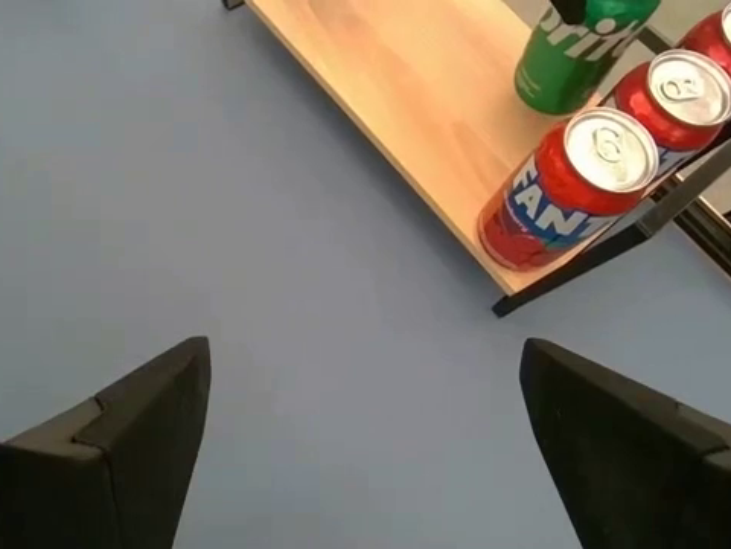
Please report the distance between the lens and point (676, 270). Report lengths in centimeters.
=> 46.2 centimeters
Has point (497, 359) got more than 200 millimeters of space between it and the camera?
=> yes
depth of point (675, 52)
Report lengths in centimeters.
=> 31.8 centimeters
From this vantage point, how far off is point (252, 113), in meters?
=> 0.451 meters
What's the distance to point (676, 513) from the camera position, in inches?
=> 2.7 inches
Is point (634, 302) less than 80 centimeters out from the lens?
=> yes
